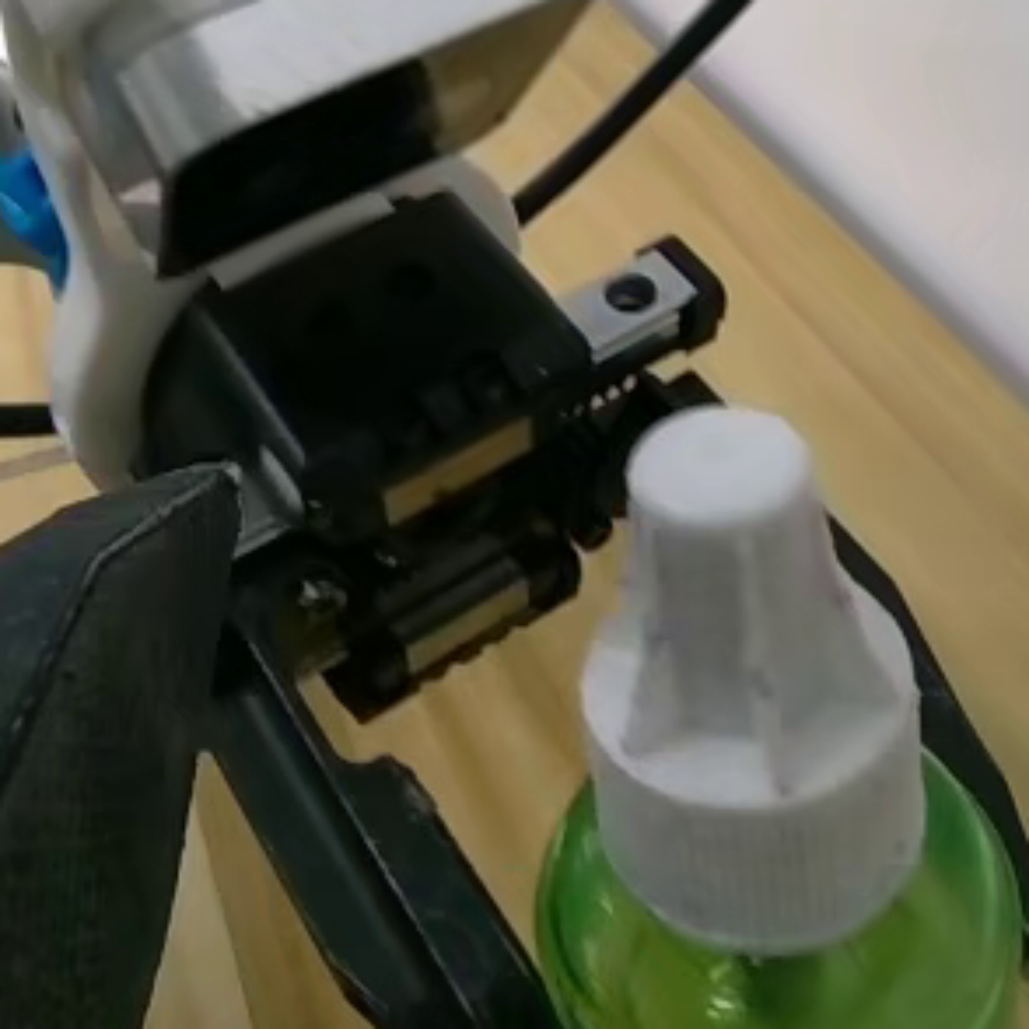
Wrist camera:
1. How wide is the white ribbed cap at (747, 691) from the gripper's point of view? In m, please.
0.026 metres.
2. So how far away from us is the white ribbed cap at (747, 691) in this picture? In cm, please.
10.4 centimetres.
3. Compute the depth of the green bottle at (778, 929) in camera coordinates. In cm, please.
11.1 centimetres.
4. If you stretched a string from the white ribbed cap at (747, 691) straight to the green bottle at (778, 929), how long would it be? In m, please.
0.023 metres.
